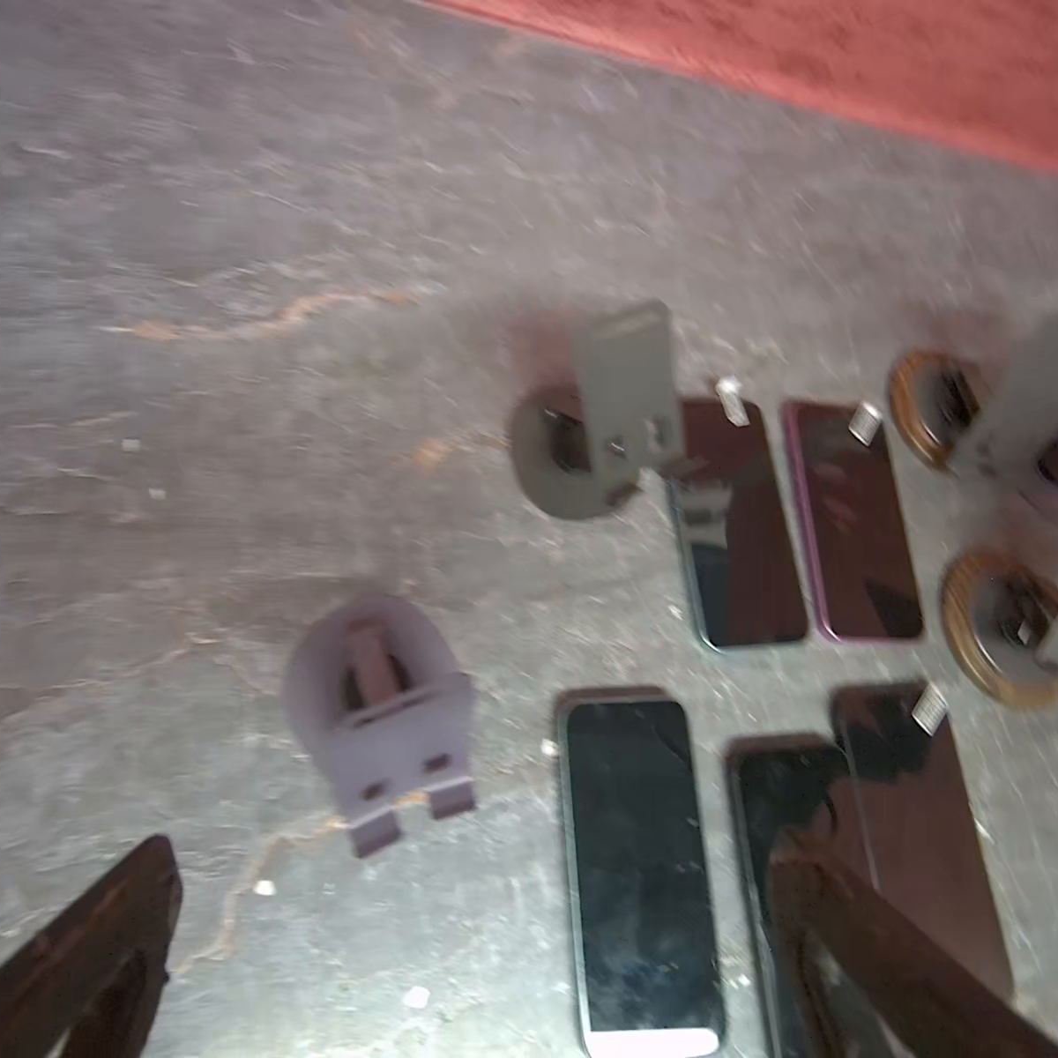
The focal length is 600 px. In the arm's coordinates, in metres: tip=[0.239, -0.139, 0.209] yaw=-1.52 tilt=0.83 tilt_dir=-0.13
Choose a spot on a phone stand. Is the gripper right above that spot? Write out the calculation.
Phone stand: at (595, 431)
Spot straight below the gripper: (388, 799)
Error right in the image ~ 0.090 m
Error up in the image ~ 0.154 m
Image right, in the arm's axes = (cos(yaw), sin(yaw)) = (cos(-1.52), sin(-1.52)) = (0.051, -0.999)
Image up, in the arm's axes = (-sin(yaw), cos(yaw)) = (0.999, 0.051)
Move = error right * image right + error up * image up = 0.090 * (0.051, -0.999) + 0.154 * (0.999, 0.051) = (0.158, -0.082) m
Target = tip + move = (0.239, -0.139) + (0.158, -0.082) = (0.397, -0.221) m
Length of the move = sqrt(0.158**2 + (-0.082)**2) = 0.178 m
Lined up (within 0.02 m)? 0.178 >= 0.02, so no
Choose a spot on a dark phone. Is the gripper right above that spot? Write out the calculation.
Dark phone: at (724, 497)
Spot straight below the gripper: (388, 799)
Error right in the image ~ 0.197 m
Error up in the image ~ 0.154 m
Image right, in the arm's axes = (cos(yaw), sin(yaw)) = (cos(-1.52), sin(-1.52)) = (0.051, -0.999)
Image up, in the arm's axes = (-sin(yaw), cos(yaw)) = (0.999, 0.051)
Move = error right * image right + error up * image up = 0.197 * (0.051, -0.999) + 0.154 * (0.999, 0.051) = (0.164, -0.189) m
Target = tip + move = (0.239, -0.139) + (0.164, -0.189) = (0.403, -0.328) m
Length of the move = sqrt(0.164**2 + (-0.189)**2) = 0.250 m
Lined up (within 0.02 m)? 0.250 >= 0.02, so no
